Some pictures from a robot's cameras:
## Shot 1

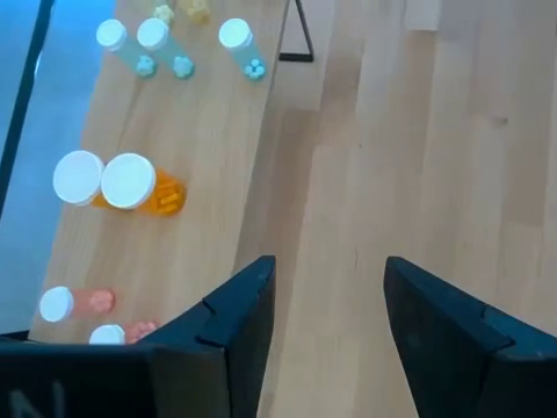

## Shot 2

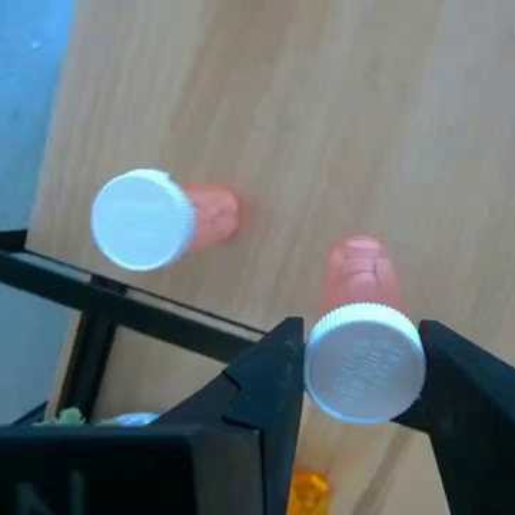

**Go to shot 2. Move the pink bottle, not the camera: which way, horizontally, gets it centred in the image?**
right

